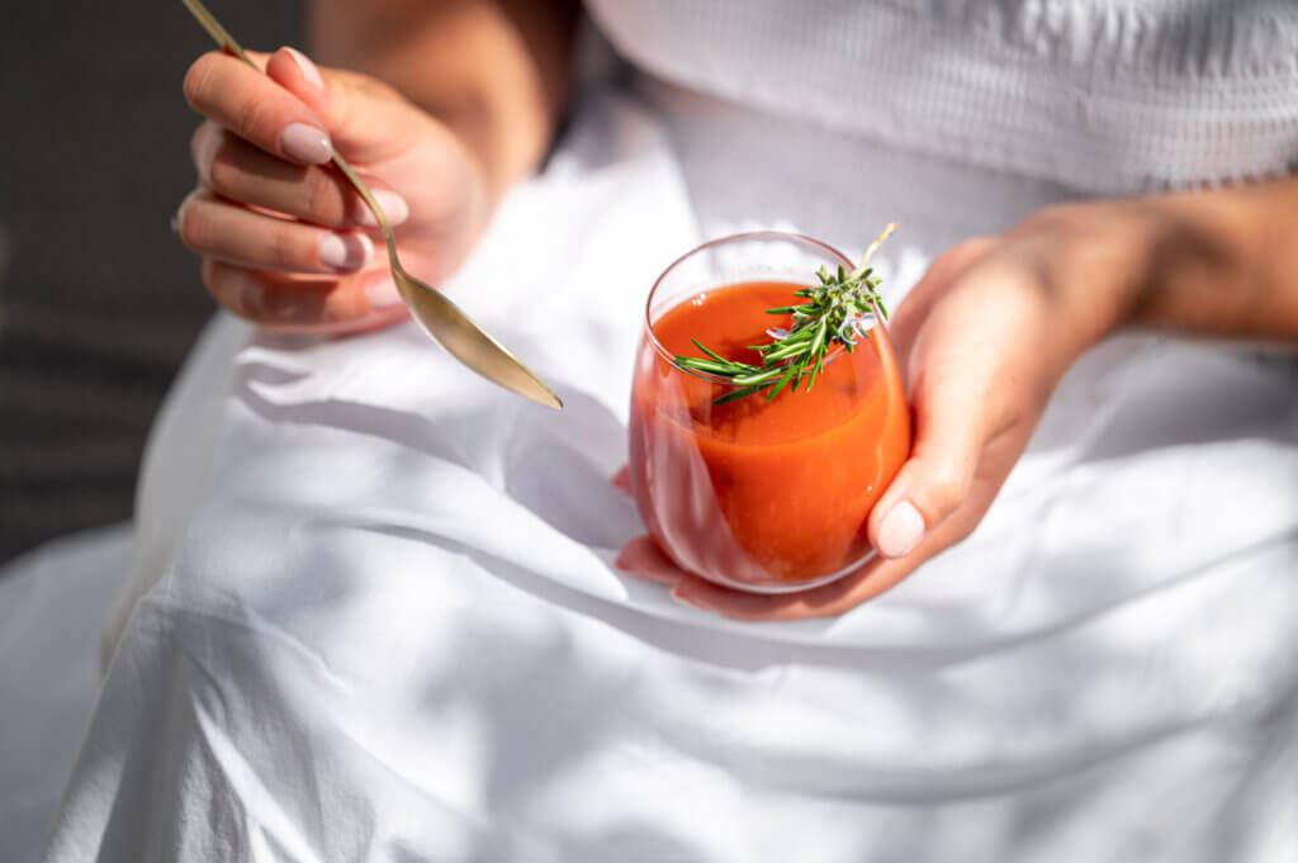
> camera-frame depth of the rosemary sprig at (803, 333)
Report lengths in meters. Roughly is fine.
0.48 meters from the camera.
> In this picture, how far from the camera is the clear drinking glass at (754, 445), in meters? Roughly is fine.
It's 0.49 meters away.
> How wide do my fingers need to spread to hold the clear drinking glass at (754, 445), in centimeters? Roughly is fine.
It's about 8 centimeters across.
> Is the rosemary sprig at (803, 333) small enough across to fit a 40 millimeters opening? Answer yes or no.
yes
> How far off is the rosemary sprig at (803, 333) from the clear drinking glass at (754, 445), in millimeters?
Roughly 35 millimeters in a straight line.
